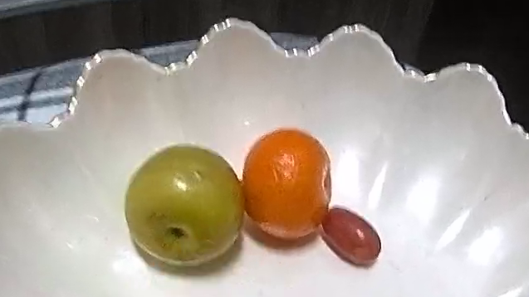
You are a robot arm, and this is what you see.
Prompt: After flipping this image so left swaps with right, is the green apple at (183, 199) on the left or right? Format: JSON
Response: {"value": "right"}

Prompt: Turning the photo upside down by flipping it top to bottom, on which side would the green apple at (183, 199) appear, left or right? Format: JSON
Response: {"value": "left"}

